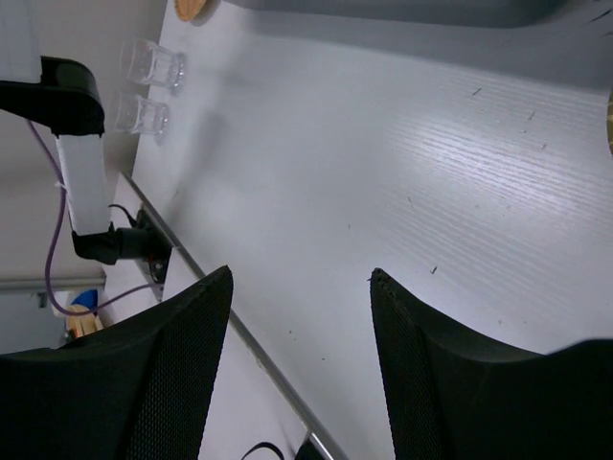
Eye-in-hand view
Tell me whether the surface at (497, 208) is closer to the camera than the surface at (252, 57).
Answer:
yes
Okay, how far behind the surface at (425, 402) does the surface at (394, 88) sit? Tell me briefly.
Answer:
0.267 meters behind.
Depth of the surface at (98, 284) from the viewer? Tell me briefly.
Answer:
Somewhere near 1.001 meters.
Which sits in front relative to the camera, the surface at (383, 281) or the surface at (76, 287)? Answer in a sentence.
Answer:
The closer one is the surface at (383, 281).
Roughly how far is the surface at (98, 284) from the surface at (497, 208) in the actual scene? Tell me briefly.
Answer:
Roughly 1.037 meters in a straight line.
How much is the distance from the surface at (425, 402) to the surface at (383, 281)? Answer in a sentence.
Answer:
It comes to 0.057 meters.
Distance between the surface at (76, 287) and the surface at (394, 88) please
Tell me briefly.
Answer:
About 0.981 meters.
